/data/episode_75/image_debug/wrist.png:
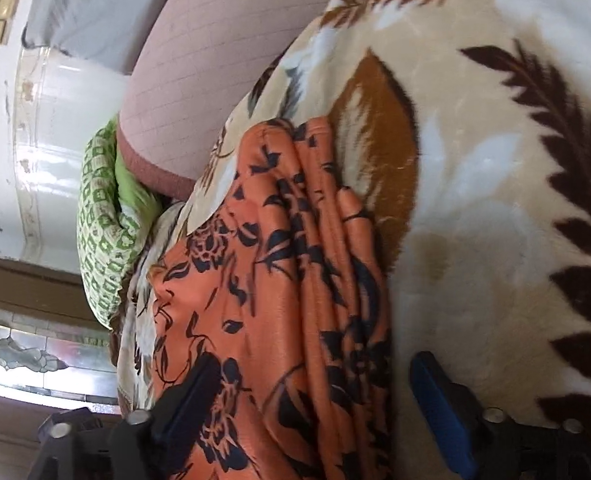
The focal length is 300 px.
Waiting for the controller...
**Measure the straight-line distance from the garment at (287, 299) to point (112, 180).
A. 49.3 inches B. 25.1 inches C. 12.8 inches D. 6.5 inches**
B

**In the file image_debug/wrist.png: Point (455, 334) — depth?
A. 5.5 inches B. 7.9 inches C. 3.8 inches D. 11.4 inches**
C

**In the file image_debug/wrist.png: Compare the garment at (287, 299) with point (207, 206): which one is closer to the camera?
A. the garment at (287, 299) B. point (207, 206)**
A

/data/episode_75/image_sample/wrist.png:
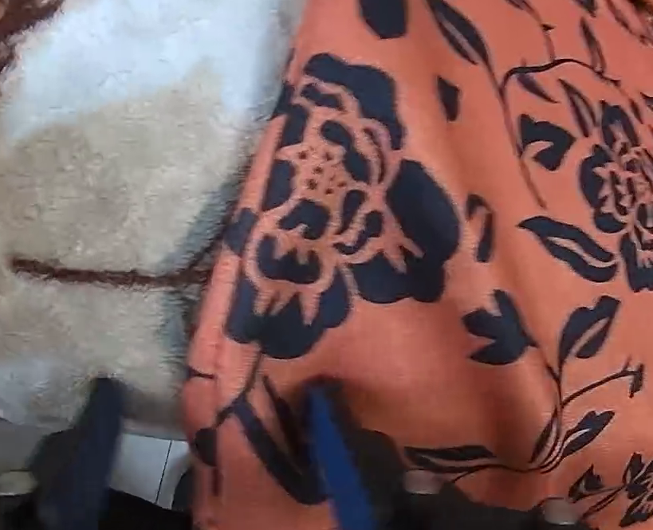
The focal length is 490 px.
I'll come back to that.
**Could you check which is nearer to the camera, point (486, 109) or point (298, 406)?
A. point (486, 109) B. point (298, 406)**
B

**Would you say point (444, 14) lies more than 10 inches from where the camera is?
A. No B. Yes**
A

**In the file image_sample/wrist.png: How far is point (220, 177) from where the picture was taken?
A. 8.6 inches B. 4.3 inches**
B

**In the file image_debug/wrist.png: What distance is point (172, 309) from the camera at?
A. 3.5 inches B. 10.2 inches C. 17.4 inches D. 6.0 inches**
B

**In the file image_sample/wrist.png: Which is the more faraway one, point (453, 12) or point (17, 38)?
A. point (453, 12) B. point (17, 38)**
A

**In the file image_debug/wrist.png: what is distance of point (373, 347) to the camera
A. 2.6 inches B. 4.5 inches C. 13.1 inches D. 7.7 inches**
B

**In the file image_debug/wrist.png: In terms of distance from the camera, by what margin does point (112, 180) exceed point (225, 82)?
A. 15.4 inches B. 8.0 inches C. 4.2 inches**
B

